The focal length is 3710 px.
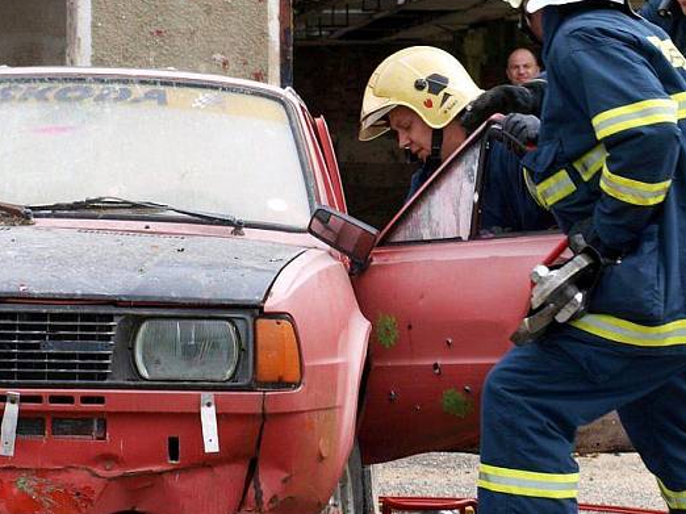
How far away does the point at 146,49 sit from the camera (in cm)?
2072

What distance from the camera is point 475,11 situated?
203 feet

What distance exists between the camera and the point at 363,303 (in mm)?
10758

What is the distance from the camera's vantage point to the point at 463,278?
10528 millimetres

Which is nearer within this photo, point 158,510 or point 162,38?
point 158,510

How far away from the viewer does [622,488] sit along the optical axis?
54.9 ft

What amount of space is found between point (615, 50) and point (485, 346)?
1.55 m

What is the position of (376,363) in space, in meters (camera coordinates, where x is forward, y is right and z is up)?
(10.59, 0.10, -0.30)

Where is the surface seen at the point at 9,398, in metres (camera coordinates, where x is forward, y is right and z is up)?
(8.72, -0.78, -0.33)

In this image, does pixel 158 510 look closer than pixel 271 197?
Yes

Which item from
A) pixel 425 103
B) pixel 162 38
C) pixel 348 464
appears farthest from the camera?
pixel 162 38

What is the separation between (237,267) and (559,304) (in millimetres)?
808

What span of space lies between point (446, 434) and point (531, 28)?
57.8 inches

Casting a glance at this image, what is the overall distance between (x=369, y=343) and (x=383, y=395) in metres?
0.16

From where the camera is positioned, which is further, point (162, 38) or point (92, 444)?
point (162, 38)

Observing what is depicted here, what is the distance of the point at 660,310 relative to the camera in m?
9.04

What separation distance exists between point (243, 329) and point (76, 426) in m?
0.46

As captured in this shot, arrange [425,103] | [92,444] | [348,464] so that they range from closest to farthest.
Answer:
[92,444]
[348,464]
[425,103]

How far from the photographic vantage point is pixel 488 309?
34.0 ft

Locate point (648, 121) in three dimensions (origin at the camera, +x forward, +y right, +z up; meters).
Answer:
(8.88, 0.73, 0.32)

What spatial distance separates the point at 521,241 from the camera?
416 inches

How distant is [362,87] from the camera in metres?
66.3

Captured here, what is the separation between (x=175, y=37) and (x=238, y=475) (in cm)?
1203
